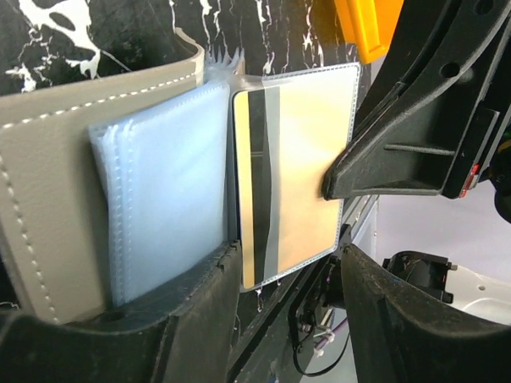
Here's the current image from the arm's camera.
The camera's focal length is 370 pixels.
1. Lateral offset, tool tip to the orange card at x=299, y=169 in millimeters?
4 mm to the right.
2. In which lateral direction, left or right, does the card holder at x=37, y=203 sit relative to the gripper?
Left.
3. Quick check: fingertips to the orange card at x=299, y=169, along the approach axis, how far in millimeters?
~22 mm.
